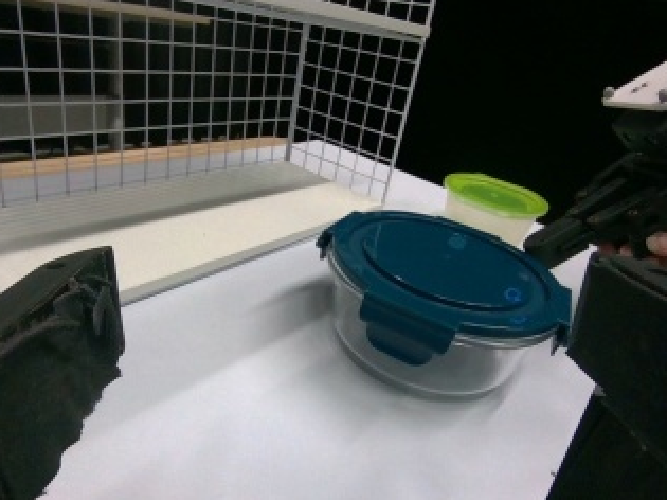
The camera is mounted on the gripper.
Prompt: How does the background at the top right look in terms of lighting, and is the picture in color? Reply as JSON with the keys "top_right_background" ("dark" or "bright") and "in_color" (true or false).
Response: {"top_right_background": "dark", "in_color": true}

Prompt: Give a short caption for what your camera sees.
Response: Lidded food containers beside a wire rack

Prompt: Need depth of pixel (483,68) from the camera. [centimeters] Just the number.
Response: 118.9

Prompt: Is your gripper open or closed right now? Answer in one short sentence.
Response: My gripper is open, with its jaws spread wide apart.

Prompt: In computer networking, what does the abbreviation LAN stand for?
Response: Local area network

